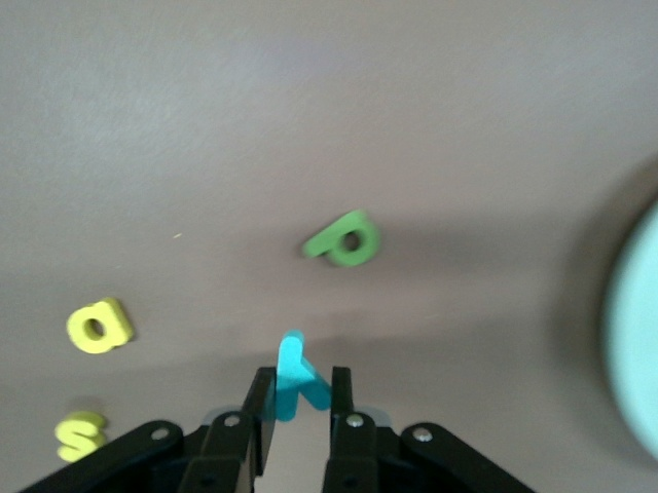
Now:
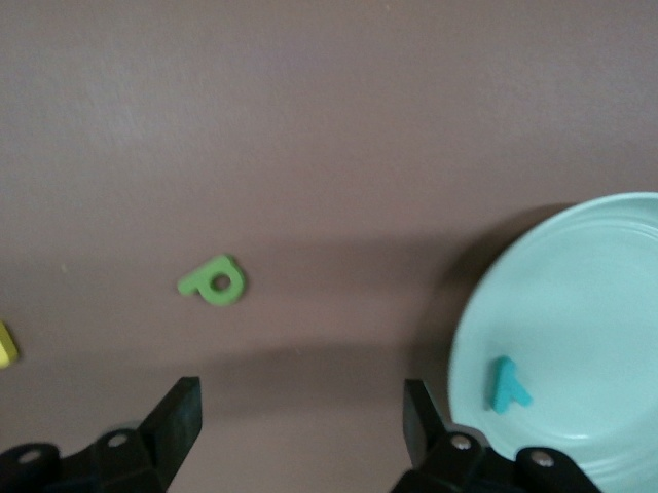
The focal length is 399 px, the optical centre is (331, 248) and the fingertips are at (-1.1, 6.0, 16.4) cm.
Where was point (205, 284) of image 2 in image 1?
[334, 244]
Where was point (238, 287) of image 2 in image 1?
[373, 244]
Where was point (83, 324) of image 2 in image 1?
[201, 294]
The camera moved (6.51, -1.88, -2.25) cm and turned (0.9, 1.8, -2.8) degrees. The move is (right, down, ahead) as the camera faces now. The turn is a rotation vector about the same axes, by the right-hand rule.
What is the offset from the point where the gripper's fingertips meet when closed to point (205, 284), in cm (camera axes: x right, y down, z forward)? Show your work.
Match in image 1: (334, 244)
Lens distortion: small
Corrected for the turn = (334, 244) rotated by (-0.9, -1.8, 2.8) degrees = (322, 250)
Shift in x = 322 - 205 = 117 px
Pixels from centre = 322 - 331 = -9 px
Depth = (focal length * move right - pixels from centre * move ahead) / shift = (399 * 6.51 - (-9) * (-2.25)) / 117 = (2597.49 - 20.25) / 117 = 2577.24 / 117 = 22.0 cm
Right of the camera = (x - centre x) * depth / focal length = (205 - 331) * 22.0 / 399 = -6.9 cm
Down from the camera = (y - centre y) * depth / focal length = (284 - 248) * 22.0 / 399 = 2.0 cm
Offset = (right, down, depth) - fingertips = (-6.9, 2.0, 22.0) - (-1.1, 6.0, 16.4) = (-5.8, -4.0, 5.6) cm
Would the fingertips close on that exact spot? no
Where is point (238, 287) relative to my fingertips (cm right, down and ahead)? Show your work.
Match in image 1: (373, 244)
Lens distortion: small
Corrected for the turn = (373, 244) rotated by (-0.9, -1.8, 2.8) degrees = (360, 252)
Shift in x = 360 - 238 = 122 px
Pixels from centre = 360 - 331 = 29 px
Depth = (focal length * move right - pixels from centre * move ahead) / shift = (399 * 6.51 - 29 * (-2.25)) / 122 = (2597.49 - (-65.25)) / 122 = 2662.74 / 122 = 21.8 cm
Right of the camera = (x - centre x) * depth / focal length = (238 - 331) * 21.8 / 399 = -5.1 cm
Down from the camera = (y - centre y) * depth / focal length = (287 - 248) * 21.8 / 399 = 2.1 cm
Offset = (right, down, depth) - fingertips = (-5.1, 2.1, 21.8) - (-1.1, 6.0, 16.4) = (-4.0, -3.9, 5.4) cm
Would the fingertips close on that exact spot? no
